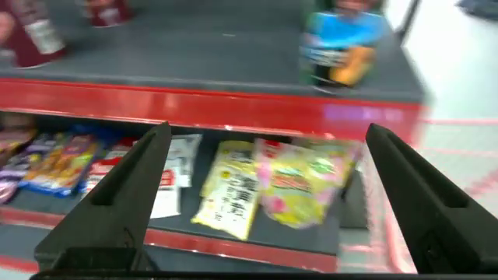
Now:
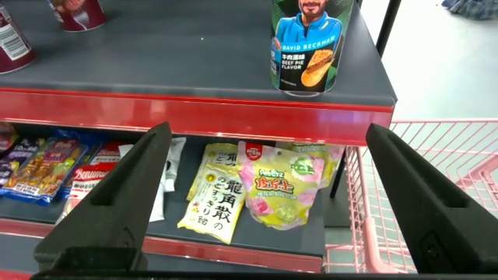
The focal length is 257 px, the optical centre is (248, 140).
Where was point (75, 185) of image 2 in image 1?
[91, 179]
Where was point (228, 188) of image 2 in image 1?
[243, 185]
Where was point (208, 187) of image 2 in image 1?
[223, 183]
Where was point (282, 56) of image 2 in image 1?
[314, 51]
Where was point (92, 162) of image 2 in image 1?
[109, 156]
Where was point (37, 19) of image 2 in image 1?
[64, 15]
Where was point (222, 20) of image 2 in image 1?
[245, 17]
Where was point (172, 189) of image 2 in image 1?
[188, 185]
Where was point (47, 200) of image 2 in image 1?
[64, 193]
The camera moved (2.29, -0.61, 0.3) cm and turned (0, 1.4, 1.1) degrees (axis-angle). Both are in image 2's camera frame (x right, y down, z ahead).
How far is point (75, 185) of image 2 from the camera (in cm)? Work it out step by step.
Same point in image 1: (91, 179)
Lens distortion: small
Corrected for the turn = (91, 179) rotated by (0, -1.4, -1.1) degrees = (83, 183)
Parallax in x = 83 − 75 = 8 px, too small to triangulate
Depth by eye ≈ 65.2 cm
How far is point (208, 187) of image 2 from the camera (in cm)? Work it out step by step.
Same point in image 1: (223, 183)
Lens distortion: small
Corrected for the turn = (223, 183) rotated by (0, -1.4, -1.1) degrees = (217, 184)
Parallax in x = 217 − 208 = 9 px, too small to triangulate
Depth by eye ≈ 63.3 cm
